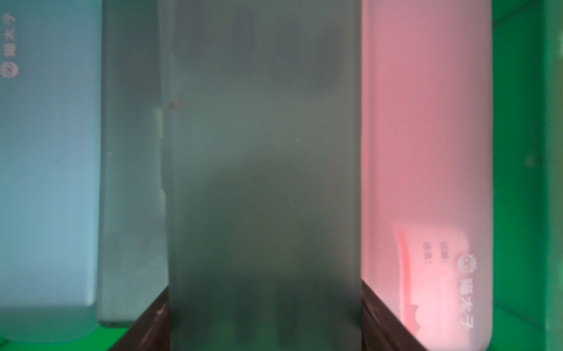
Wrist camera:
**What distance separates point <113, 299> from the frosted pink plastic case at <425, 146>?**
about 0.209 m

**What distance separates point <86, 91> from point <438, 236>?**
about 0.236 m

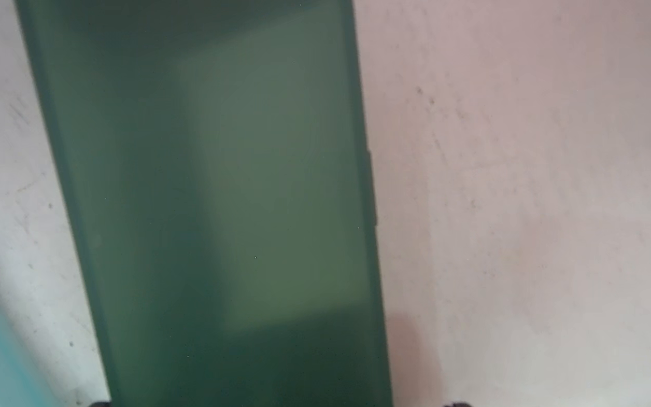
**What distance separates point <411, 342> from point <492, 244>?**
about 0.038 m

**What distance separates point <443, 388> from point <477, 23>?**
about 0.104 m

